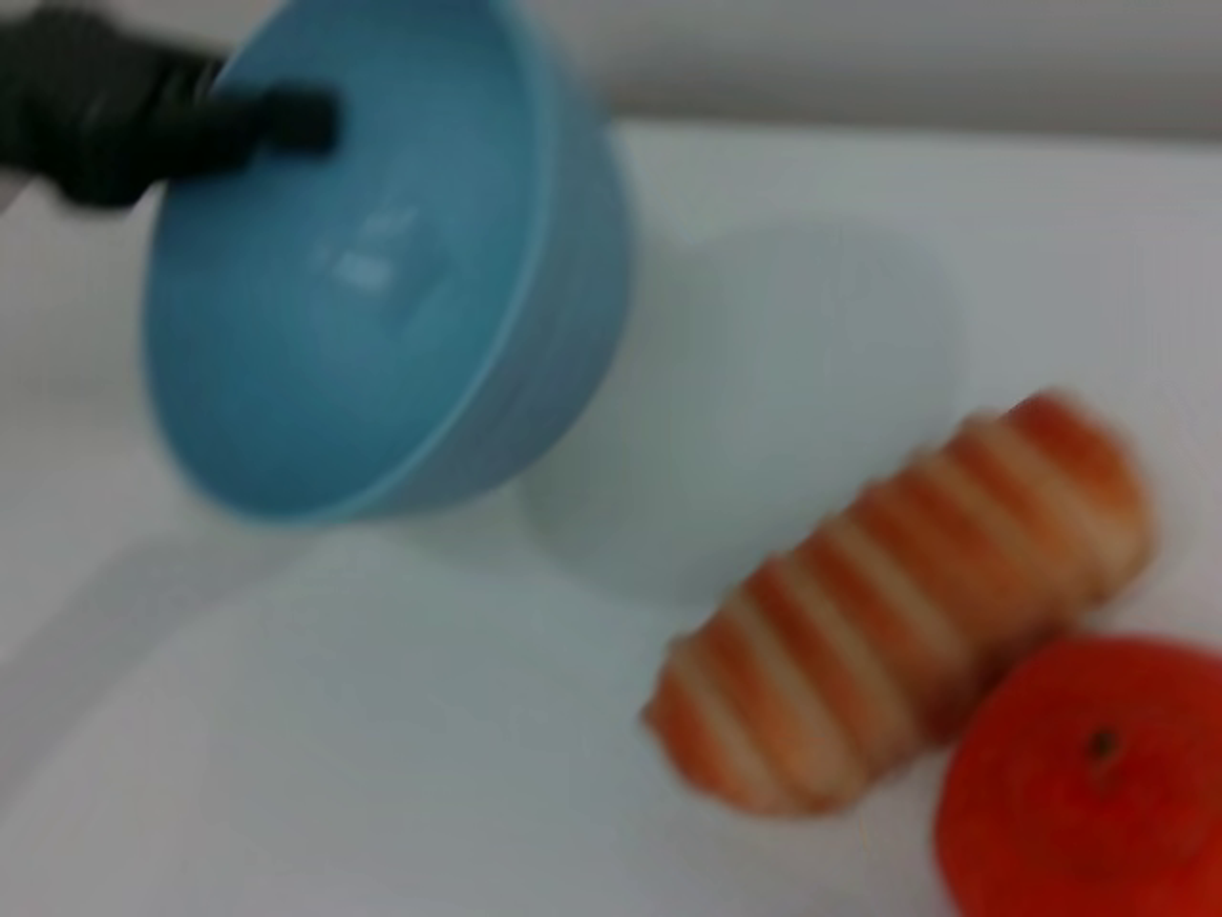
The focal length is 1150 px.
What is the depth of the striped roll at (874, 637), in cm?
29.9
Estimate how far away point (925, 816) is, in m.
0.302
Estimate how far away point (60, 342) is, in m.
0.629
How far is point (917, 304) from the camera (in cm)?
39.9
